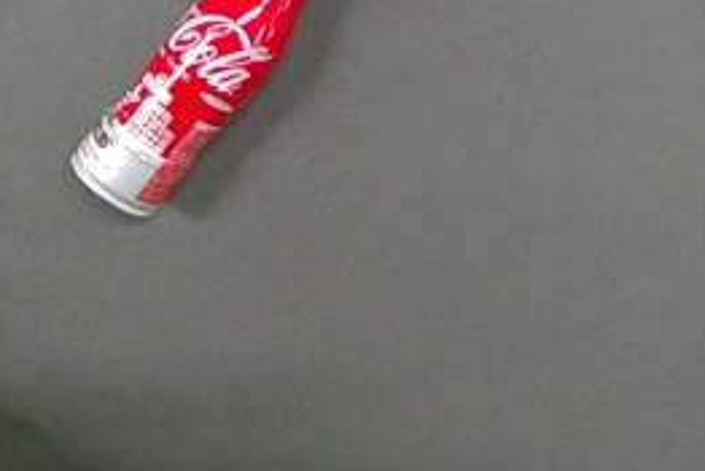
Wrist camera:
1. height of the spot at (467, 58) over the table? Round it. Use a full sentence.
Measured up from the table, the spot at (467, 58) is at 0 cm.
